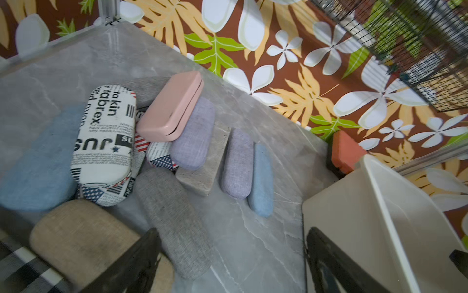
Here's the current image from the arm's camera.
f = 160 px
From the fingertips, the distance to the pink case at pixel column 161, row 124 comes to 20.4 cm.
